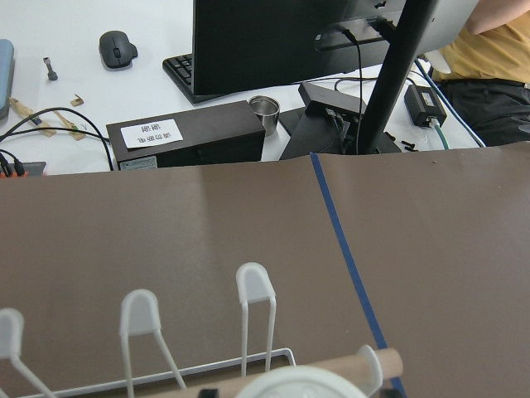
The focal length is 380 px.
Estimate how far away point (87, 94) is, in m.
0.709
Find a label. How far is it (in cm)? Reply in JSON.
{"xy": [161, 132], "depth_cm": 57.0}
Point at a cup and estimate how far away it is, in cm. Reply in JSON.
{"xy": [266, 107], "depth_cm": 67.6}
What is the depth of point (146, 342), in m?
0.345
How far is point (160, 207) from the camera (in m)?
0.440
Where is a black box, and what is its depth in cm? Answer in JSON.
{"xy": [225, 133], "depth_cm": 58.7}
